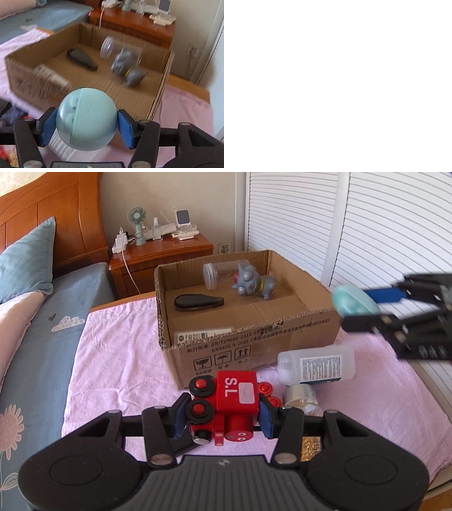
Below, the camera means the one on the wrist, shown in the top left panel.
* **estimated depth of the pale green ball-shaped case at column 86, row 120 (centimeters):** 11
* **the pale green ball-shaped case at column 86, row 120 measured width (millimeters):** 42
